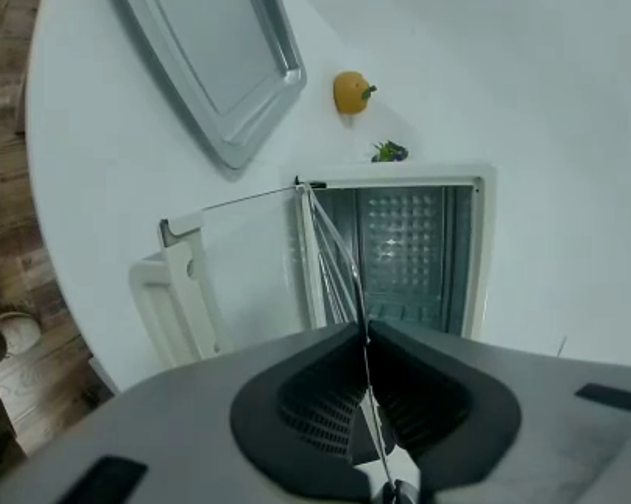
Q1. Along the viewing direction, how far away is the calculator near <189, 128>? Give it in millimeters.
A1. No calculator in view

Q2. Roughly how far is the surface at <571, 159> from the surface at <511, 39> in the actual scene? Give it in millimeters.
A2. 346mm

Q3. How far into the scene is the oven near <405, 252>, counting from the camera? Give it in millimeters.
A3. 531mm

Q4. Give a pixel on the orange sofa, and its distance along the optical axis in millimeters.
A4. No orange sofa in view

